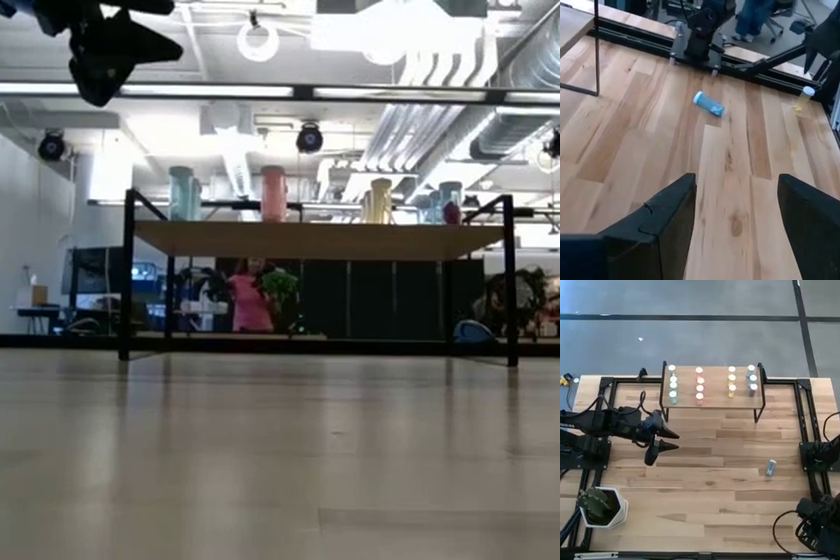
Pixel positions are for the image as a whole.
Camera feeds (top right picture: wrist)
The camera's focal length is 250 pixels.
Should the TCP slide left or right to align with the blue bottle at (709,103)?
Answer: To grasp the blue bottle at (709,103), the jaws have to slide left.
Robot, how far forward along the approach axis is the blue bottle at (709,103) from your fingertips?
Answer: The approach-axis offset between the TCP and the blue bottle at (709,103) is 41.7 centimeters.
